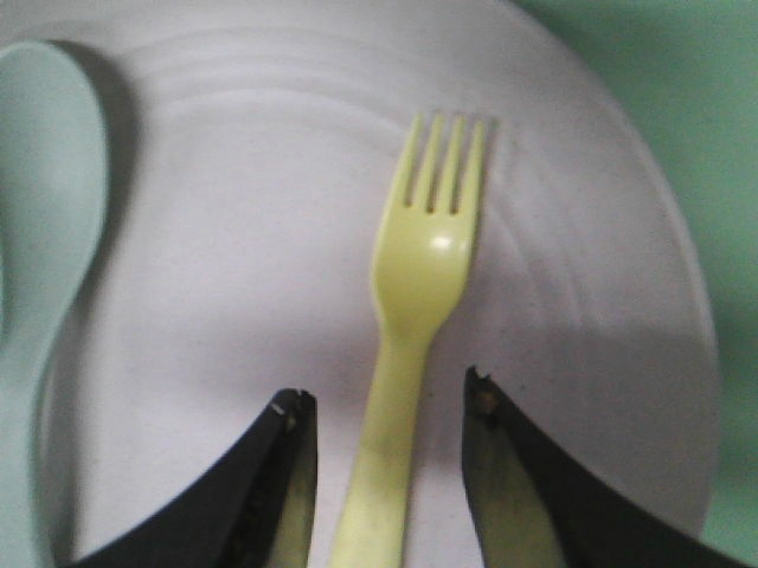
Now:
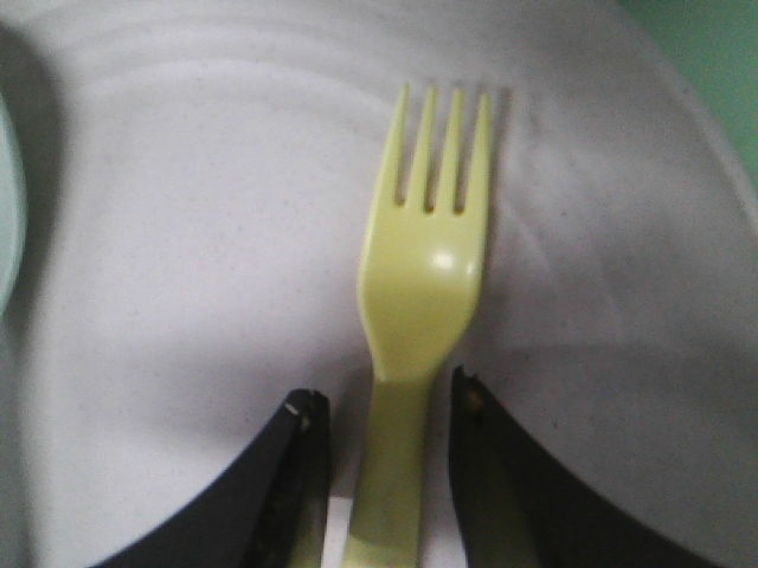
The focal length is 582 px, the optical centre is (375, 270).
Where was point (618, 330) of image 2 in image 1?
[577, 309]
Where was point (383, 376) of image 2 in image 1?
[391, 340]
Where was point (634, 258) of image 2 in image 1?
[588, 251]
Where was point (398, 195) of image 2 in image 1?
[407, 199]
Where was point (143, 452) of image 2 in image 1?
[184, 409]
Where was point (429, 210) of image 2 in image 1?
[430, 211]
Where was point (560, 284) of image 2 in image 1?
[532, 273]
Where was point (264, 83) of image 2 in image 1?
[304, 110]
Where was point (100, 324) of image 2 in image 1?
[155, 299]
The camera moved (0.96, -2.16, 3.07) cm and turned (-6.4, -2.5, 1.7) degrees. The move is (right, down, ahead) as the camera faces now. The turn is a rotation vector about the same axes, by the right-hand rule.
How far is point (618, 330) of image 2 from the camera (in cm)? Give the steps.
In image 1: (577, 309)
Lens distortion: small
Corrected for the turn = (577, 309) rotated by (6.4, 2.5, -1.7) degrees = (606, 238)
Parallax in y = 238 - 330 = -92 px
Pixels from centre = 238 - 270 = -32 px
Depth = (focal length × move down - pixels from centre × move ahead) / parallax = (582 × (-2.16) - (-32) × 3.07) / (-92) = (-1257.12 - (-98.24)) / (-92) = -1158.88 / (-92) = 12.6 cm
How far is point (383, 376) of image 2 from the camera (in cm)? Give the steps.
In image 1: (391, 340)
Lens distortion: small
Corrected for the turn = (391, 340) rotated by (6.4, 2.5, -1.7) degrees = (417, 274)
Parallax in y = 274 - 376 = -102 px
Pixels from centre = 274 - 270 = 4 px
Depth = (focal length × move down - pixels from centre × move ahead) / parallax = (582 × (-2.16) - 4 × 3.07) / (-102) = (-1257.12 - 12.28) / (-102) = -1269.4 / (-102) = 12.4 cm
